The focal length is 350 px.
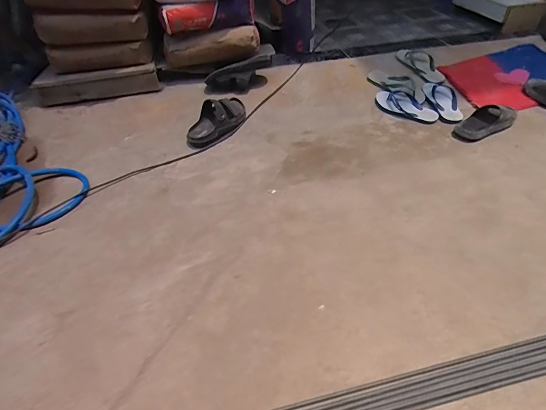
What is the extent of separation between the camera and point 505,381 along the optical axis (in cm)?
63.7

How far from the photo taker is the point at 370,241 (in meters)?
0.89

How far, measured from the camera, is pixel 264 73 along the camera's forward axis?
5.138ft

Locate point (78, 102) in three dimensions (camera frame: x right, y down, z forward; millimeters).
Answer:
(-828, -436, 1480)

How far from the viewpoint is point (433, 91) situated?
146.3 centimetres

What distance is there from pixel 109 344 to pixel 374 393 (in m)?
0.54

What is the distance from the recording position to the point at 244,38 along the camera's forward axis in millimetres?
1410

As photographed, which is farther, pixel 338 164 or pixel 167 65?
pixel 167 65

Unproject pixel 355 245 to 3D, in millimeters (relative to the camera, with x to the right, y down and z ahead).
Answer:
(211, 104, 884)

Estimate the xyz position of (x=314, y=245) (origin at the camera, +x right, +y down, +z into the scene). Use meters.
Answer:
(0.108, 0.107, 0.905)

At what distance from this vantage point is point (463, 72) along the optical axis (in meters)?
1.59

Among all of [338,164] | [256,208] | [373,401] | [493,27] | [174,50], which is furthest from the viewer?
[493,27]

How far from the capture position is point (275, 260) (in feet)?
2.85

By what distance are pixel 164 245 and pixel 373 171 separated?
2.259 ft

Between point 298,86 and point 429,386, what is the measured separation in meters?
1.26

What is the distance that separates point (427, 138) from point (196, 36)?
0.99 meters

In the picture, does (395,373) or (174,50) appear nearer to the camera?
(395,373)

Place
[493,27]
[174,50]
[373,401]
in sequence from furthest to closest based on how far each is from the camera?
1. [493,27]
2. [174,50]
3. [373,401]

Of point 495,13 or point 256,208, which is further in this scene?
point 495,13

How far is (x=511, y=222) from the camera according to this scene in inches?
35.91

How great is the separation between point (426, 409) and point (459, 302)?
258 mm

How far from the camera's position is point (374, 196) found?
40.34 inches

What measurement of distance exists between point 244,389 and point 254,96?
117.1 centimetres
